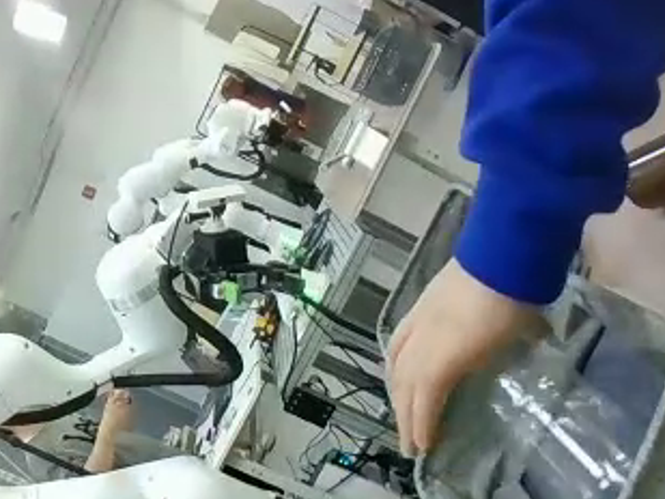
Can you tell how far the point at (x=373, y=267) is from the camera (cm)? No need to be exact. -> Approx. 250 centimeters
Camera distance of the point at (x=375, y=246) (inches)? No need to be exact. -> Approx. 96 inches
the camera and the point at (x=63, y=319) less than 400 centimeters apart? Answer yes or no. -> No
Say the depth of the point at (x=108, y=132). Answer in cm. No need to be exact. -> Approx. 544 centimeters
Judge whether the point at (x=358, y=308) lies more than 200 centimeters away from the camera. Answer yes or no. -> Yes
